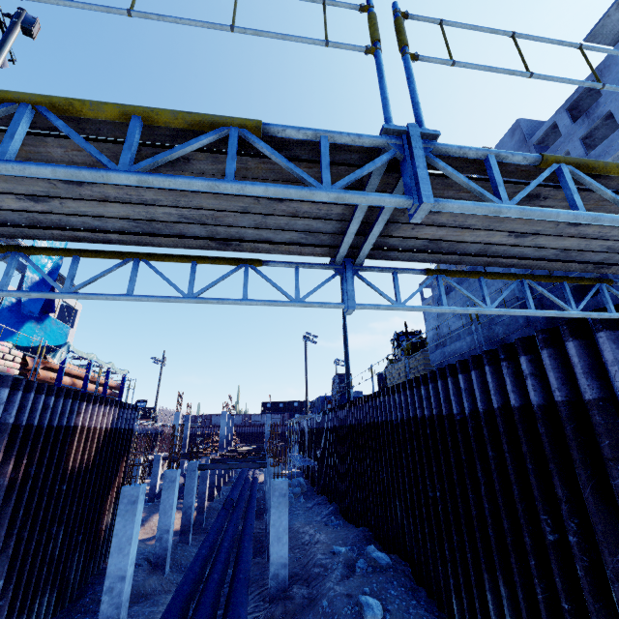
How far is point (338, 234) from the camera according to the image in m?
2.75

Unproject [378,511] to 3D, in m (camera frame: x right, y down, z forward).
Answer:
(2.88, 8.41, 12.91)

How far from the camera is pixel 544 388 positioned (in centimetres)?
553

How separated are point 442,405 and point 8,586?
13178mm

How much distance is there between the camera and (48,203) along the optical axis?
2.33m

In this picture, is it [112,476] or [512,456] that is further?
[112,476]

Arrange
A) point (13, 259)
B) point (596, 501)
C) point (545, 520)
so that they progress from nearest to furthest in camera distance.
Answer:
point (13, 259) → point (596, 501) → point (545, 520)

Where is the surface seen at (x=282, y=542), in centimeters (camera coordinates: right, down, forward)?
(-90, 786, 1046)

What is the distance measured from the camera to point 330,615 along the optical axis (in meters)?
8.38

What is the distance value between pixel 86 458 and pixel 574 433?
1581cm

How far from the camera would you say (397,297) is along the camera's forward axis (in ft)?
10.2

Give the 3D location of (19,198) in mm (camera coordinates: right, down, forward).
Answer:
(-2133, -816, 2279)

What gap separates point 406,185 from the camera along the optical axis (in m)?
1.71

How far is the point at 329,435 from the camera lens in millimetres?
22719

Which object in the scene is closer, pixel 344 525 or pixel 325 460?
pixel 344 525

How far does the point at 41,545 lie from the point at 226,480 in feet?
99.1

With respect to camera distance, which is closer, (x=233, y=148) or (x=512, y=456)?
(x=233, y=148)

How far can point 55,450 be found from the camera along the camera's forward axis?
34.4 ft

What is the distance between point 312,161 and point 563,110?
42.9 metres

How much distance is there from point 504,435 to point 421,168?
6.58 metres

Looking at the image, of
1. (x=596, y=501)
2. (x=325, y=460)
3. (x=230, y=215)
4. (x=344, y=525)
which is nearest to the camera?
(x=230, y=215)

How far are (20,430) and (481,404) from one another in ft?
40.7

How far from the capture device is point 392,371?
14.7m
